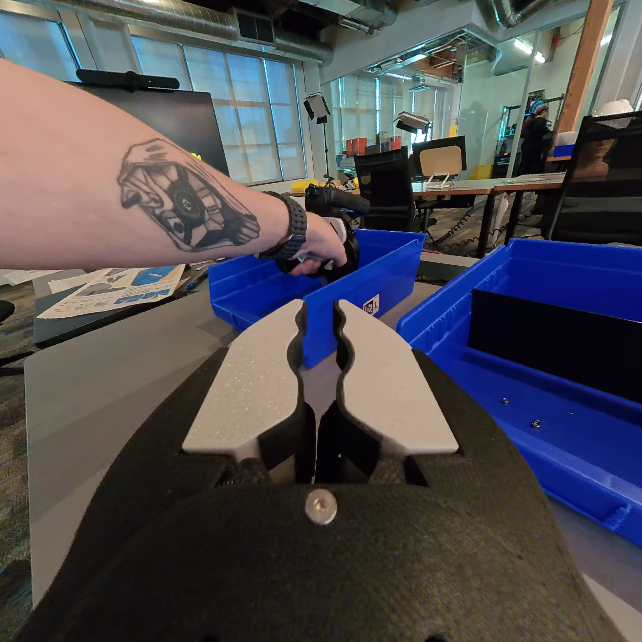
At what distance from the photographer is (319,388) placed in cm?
30.3

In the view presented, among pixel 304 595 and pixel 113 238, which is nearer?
pixel 304 595

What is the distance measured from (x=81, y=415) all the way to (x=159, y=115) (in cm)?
388.3

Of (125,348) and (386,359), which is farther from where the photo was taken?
(125,348)

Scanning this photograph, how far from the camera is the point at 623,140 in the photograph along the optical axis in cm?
132.3

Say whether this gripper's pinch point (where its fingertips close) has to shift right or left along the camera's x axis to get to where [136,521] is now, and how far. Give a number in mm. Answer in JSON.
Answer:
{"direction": "left", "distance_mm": 34}

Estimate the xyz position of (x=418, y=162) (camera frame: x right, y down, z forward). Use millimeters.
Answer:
(873, -1424, 2422)

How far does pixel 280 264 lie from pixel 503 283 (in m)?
0.31

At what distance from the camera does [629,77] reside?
12.628 feet

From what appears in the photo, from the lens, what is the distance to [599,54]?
3.90 metres

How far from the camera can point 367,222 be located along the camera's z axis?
2316 millimetres

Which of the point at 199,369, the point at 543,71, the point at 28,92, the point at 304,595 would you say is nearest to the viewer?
the point at 304,595

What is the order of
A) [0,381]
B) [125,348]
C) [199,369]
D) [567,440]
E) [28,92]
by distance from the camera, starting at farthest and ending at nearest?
[0,381] > [125,348] > [567,440] > [28,92] > [199,369]

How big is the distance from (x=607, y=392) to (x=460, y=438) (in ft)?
0.97

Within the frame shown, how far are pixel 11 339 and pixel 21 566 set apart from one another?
2124mm

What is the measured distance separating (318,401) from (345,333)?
0.20 metres

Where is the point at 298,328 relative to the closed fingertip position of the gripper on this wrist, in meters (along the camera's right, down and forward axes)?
(-0.009, 0.011, -0.040)

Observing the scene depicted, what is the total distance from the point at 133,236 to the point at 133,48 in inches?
216.16

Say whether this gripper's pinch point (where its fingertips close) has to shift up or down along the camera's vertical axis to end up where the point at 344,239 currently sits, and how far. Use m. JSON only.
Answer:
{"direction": "up", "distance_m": 0.114}

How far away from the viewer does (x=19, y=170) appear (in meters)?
0.12

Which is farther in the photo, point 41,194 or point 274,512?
point 41,194

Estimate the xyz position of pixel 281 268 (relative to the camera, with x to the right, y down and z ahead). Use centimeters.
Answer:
(-5.8, -7.7, 39.6)

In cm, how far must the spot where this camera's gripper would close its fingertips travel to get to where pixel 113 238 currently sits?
13.0

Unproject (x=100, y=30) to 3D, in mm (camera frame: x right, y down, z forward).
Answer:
(-2758, -3622, 3363)

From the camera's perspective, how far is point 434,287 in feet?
1.64

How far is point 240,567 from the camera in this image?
4.3cm

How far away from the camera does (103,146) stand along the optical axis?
0.14m
